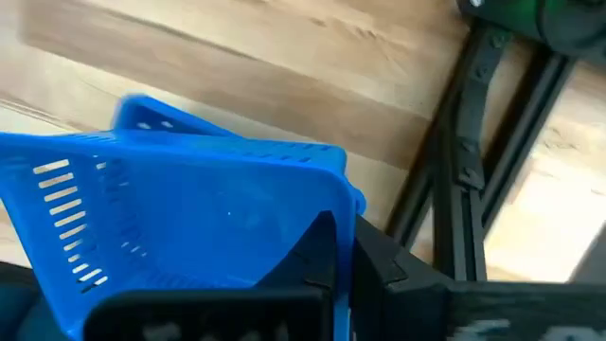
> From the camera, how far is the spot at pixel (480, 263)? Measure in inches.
~7 inches
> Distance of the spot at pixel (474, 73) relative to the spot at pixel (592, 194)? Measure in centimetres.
~16 centimetres
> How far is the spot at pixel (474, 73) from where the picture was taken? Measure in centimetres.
~21 centimetres
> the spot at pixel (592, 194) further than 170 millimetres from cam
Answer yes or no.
yes
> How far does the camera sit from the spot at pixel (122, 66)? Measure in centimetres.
~23 centimetres
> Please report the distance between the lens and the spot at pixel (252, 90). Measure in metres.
~0.23 metres
